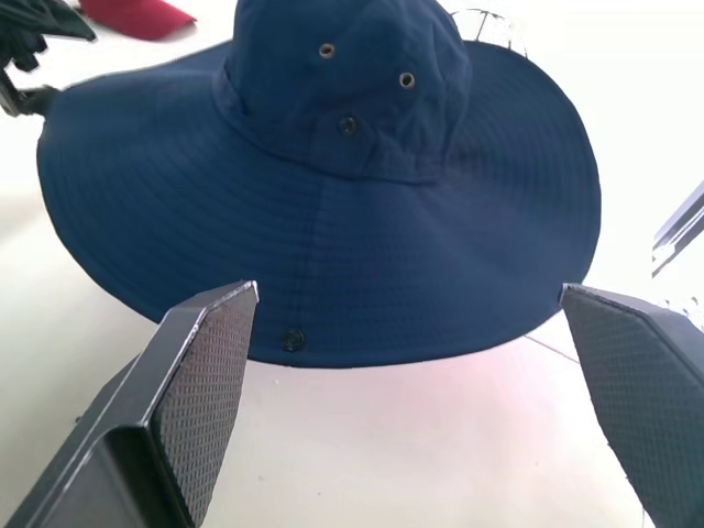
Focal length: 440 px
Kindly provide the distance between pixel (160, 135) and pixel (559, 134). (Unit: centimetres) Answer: 18.3 cm.
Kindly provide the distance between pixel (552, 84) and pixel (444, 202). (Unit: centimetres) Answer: 9.5 cm.
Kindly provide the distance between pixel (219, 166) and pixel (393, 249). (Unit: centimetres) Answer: 7.8 cm.
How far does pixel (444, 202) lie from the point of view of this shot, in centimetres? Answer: 18.8 cm.
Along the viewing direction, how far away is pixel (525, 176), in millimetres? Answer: 201 mm.
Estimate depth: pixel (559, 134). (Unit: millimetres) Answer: 207 mm.
